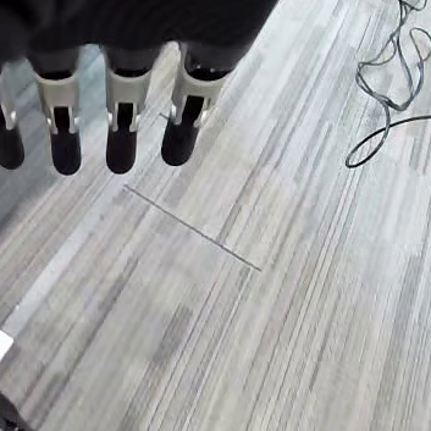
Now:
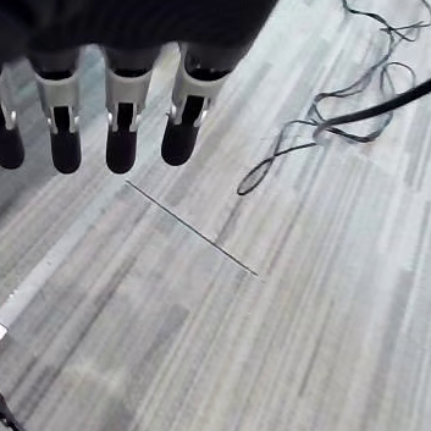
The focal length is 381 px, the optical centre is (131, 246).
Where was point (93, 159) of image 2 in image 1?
[93, 160]
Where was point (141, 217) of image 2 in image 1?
[140, 221]
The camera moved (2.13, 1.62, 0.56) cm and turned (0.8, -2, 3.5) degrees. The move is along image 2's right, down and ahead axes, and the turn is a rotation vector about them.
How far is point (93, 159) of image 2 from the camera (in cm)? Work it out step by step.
Same point in image 1: (93, 160)
Lens distortion: small
Without the rotation = (93, 160) rotated by (-0.8, 2, -3.5) degrees = (101, 168)
Shift in y = 168 - 159 = 9 px, too small to triangulate
Depth by eye ~ 73.7 cm
